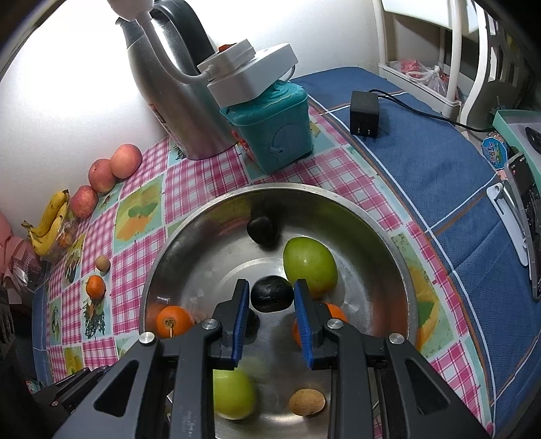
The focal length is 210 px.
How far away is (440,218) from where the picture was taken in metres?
0.156

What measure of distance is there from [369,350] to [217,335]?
6.1 cm

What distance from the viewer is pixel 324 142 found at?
0.791ft

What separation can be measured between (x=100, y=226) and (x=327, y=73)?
1.861ft

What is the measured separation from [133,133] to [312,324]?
1.564 ft

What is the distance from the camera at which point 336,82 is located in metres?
0.313

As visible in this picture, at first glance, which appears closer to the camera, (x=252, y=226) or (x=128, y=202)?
(x=252, y=226)

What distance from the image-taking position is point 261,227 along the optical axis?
0.183 metres

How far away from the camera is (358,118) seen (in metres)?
0.206

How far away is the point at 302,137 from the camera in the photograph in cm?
20.9

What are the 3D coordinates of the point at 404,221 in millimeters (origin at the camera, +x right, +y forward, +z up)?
(129, 168, 11)

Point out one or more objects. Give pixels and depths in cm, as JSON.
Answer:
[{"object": "steel bowl", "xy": [389, 243], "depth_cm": 13.3}, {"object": "dark plum", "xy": [271, 294], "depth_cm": 11.2}, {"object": "green mango", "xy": [309, 263], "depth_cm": 14.2}, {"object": "green apple", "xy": [233, 393], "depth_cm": 10.8}, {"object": "small brown fruit", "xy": [307, 402], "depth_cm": 10.9}]

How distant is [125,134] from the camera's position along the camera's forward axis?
33.1 centimetres

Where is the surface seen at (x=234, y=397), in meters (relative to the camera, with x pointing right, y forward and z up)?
(-0.024, 0.107, -0.113)

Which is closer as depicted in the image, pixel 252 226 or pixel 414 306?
pixel 414 306

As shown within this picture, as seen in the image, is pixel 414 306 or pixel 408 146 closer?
pixel 414 306

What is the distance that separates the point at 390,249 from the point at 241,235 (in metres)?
0.137

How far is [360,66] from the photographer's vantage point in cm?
34.5
